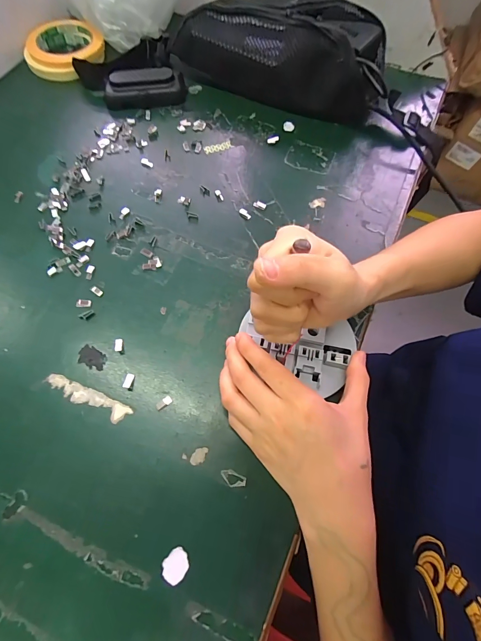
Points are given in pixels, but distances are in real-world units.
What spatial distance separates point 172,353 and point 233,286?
0.297 feet

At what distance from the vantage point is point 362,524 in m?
0.213

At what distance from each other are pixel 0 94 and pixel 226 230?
0.391m

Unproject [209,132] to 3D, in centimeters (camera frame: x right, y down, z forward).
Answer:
(-4.2, -24.0, 41.8)

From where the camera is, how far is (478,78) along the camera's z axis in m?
1.013

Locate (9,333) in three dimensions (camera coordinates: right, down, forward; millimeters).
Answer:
(-219, 13, 293)

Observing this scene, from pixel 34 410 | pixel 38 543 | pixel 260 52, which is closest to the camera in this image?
pixel 38 543

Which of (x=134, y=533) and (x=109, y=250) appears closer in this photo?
(x=134, y=533)

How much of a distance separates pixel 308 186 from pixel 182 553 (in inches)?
14.95

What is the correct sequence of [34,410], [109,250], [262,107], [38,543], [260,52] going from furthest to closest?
[262,107] → [260,52] → [109,250] → [34,410] → [38,543]

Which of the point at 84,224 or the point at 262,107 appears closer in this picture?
the point at 84,224

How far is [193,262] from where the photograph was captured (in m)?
0.335

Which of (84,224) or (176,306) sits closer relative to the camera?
(176,306)

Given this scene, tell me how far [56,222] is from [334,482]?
1.202 ft

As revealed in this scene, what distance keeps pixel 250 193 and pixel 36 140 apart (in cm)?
28.5

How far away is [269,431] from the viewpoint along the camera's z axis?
0.774ft

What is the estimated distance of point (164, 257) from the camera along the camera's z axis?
337 mm

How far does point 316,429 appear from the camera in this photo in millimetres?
221

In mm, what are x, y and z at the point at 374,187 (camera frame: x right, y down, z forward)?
(154, -155, 390)

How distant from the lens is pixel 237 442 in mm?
263

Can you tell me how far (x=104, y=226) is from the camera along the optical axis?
1.145 ft

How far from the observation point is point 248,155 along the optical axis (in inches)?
15.99

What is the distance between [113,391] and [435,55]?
588 millimetres
